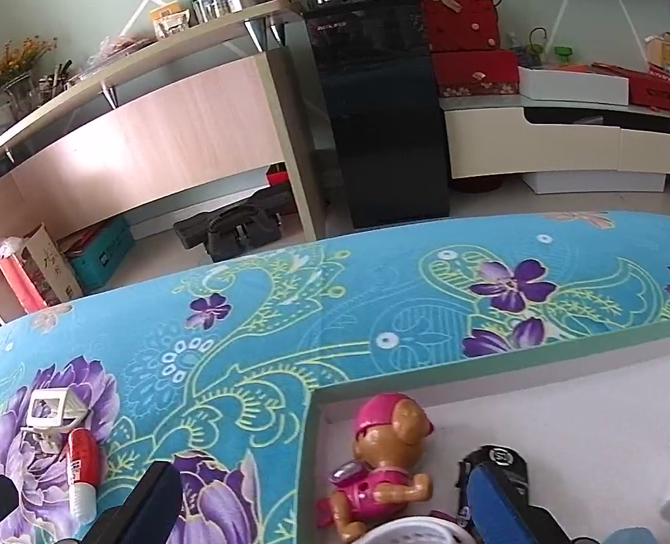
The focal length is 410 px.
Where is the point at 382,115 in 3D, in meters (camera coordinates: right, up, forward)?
(0.135, 0.457, 1.106)

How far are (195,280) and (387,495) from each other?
289 millimetres

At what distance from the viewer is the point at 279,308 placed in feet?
1.025

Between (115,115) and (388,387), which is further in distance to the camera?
(115,115)

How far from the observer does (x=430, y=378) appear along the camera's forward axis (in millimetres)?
207

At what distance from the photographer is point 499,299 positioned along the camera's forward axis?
0.274 metres

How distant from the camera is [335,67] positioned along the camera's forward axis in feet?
3.371

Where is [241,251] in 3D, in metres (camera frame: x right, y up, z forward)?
(-0.297, 0.071, 1.269)

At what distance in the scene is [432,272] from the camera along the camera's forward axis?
311mm

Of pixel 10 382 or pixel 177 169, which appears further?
pixel 177 169

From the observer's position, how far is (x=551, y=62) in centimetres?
127.1

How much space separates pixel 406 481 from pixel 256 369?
0.141 m

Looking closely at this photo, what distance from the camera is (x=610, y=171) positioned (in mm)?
1206

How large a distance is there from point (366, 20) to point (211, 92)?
55.6 cm

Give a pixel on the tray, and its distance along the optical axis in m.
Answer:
(521,359), 0.202 m

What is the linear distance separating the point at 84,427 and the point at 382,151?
3.553 ft

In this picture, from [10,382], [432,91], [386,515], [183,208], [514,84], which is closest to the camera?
[386,515]

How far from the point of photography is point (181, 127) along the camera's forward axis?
1266mm
